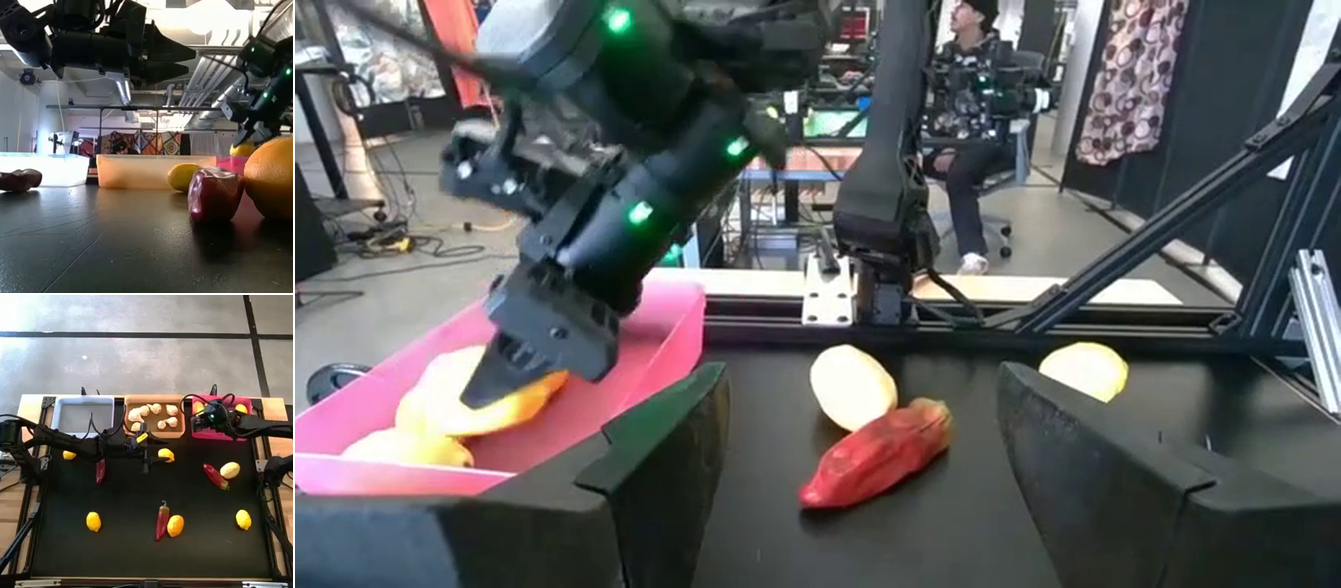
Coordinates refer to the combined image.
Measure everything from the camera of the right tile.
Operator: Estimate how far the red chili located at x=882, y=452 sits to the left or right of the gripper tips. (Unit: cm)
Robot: right by 2.9 cm
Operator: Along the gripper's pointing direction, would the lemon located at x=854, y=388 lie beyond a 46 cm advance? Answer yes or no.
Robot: no
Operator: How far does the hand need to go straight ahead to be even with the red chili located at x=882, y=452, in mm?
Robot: 191 mm
